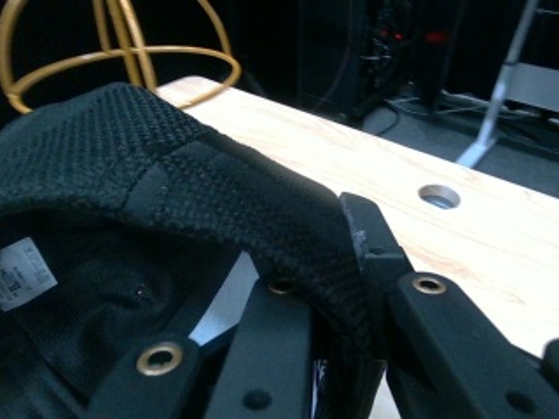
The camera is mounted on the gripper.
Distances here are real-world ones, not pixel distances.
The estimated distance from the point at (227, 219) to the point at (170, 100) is 0.677 meters.
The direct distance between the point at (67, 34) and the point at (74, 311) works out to 1.272 meters.
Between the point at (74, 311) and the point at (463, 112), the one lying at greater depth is the point at (463, 112).
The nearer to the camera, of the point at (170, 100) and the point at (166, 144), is the point at (166, 144).
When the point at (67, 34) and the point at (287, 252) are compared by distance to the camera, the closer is the point at (287, 252).
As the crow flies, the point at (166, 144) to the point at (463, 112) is 2.163 meters.
